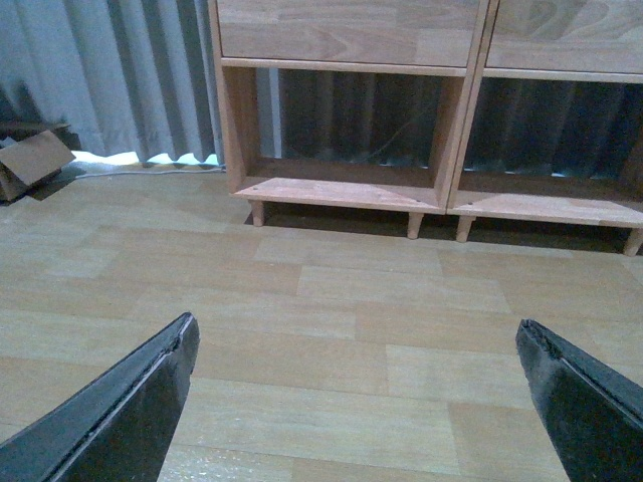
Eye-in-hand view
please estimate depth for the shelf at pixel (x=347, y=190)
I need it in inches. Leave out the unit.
46.3
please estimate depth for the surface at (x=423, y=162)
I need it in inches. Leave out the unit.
51.9
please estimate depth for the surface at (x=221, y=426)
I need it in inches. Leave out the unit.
26.3
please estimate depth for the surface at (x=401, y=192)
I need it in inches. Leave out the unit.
46.3
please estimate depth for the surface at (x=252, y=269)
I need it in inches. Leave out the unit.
41.2
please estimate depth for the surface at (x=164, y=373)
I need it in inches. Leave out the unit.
3.2
